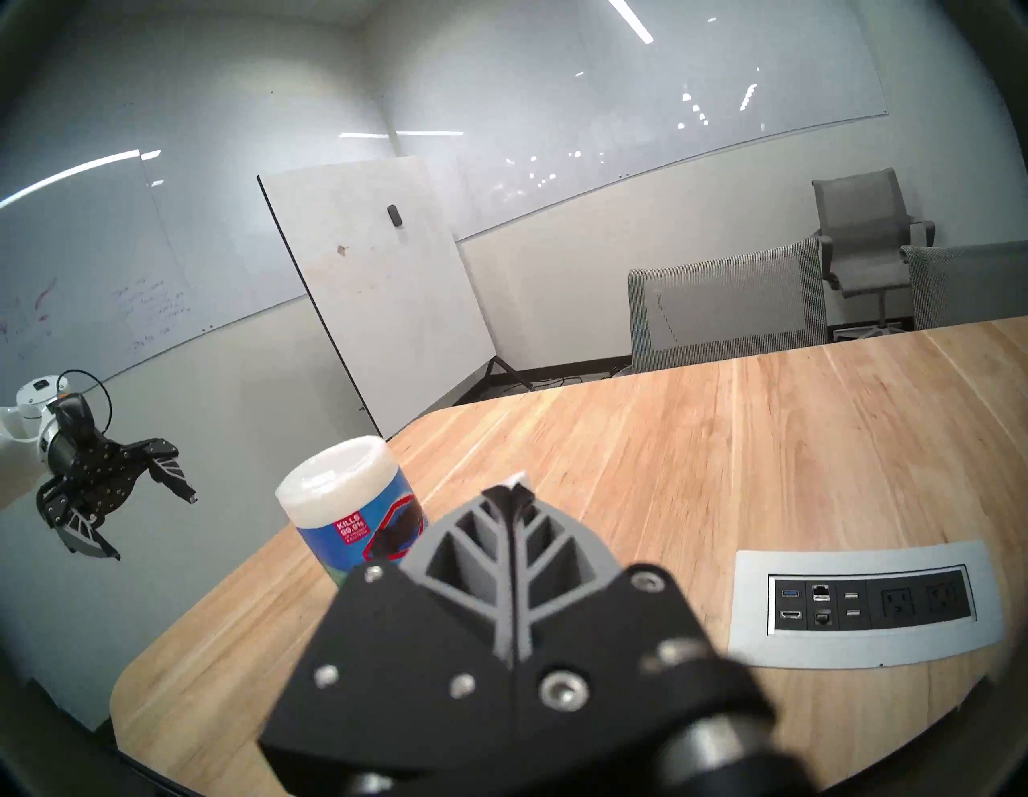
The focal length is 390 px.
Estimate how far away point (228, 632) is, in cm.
48.2
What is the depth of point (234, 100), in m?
1.716
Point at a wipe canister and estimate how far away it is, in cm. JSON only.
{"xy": [351, 502], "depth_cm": 30.8}
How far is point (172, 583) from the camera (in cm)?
137.7
